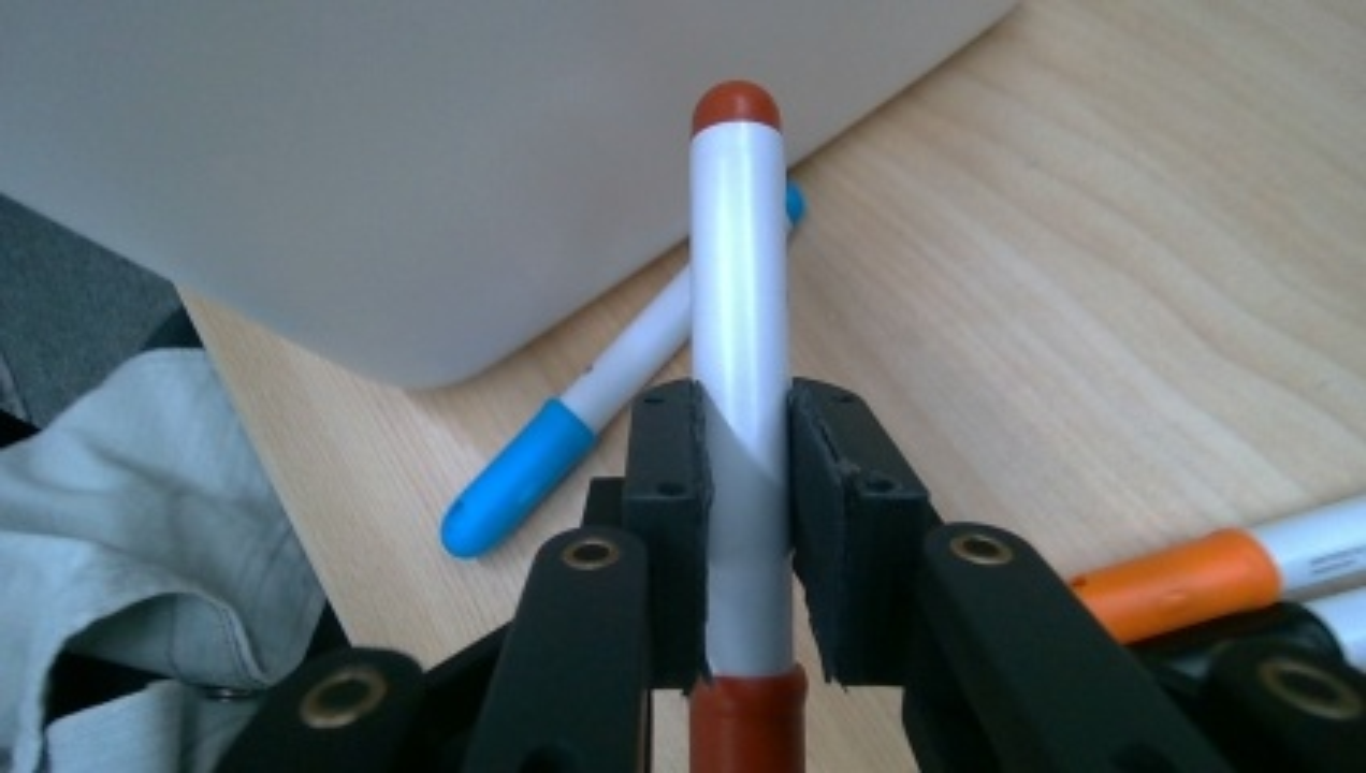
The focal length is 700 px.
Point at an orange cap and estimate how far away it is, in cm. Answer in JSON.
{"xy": [1212, 578], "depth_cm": 14.9}
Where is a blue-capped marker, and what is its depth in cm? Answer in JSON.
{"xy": [552, 442], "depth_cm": 18.2}
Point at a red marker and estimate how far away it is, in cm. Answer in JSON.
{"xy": [745, 706], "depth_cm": 9.3}
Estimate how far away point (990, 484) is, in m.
0.177
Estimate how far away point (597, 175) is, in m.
0.155
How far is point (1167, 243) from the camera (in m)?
0.189
